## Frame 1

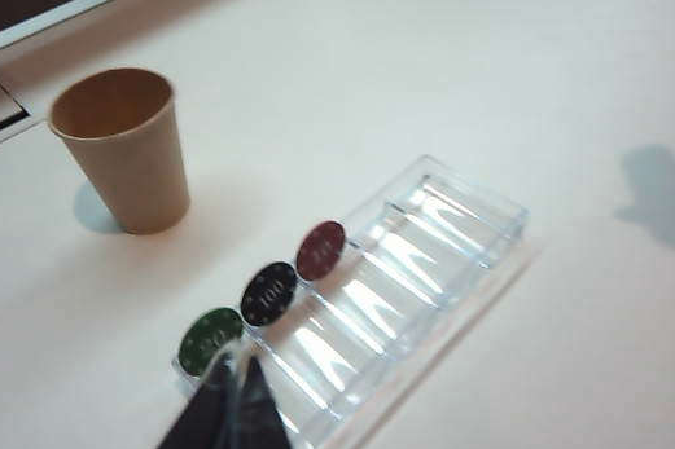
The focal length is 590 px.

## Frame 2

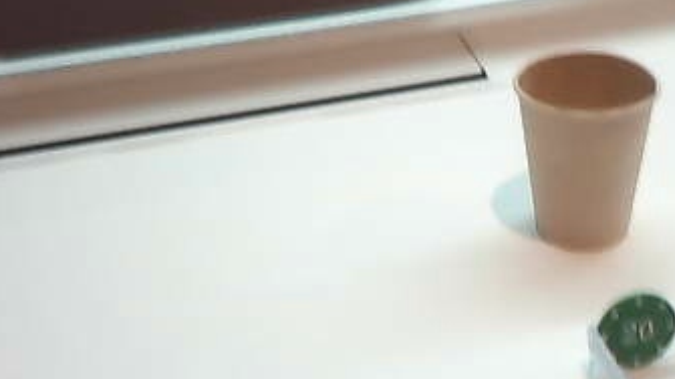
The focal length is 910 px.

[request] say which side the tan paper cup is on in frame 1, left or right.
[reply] Left
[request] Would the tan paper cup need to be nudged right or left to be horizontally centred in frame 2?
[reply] Left
